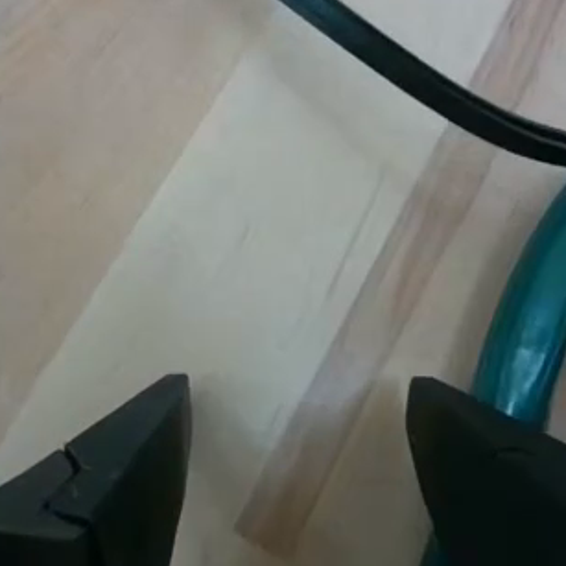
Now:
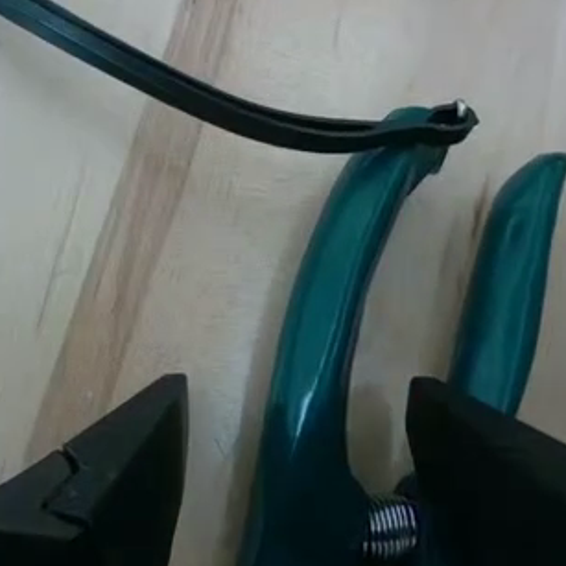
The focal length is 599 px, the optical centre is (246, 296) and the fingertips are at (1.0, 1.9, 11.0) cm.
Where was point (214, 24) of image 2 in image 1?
[527, 49]
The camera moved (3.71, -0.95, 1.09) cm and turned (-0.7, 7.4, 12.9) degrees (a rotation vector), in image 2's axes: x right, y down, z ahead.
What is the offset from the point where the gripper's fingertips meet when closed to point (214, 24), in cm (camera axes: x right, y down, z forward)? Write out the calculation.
In image 1: (527, 49)
Lens distortion: small
With the camera's turn undone = (527, 49) rotated by (0.7, -7.4, -12.9) degrees = (380, 5)
Disparity in x = 380 − 214 = 166 px
Pixels from centre = 380 − 246 = 134 px
Depth = (focal length × move right − pixels from centre × move ahead) ÷ disparity = (599 × 3.71 − 134 × 1.09) ÷ 166 = (2222.29 − 146.06) ÷ 166 = 2076.23 ÷ 166 = 12.5 cm
Right of the camera = (x − centre x) × depth ÷ focal length = (214 − 246) × 12.5 ÷ 599 = -0.7 cm
Down from the camera = (y − centre y) × depth ÷ focal length = (24 − 296) × 12.5 ÷ 599 = -5.7 cm
Offset = (right, down, depth) − fingertips = (-0.7, -5.7, 12.5) − (1.0, 1.9, 11.0) = (-1.7, -7.6, 1.5) cm
If I closed now, would that point be between the fingertips? no
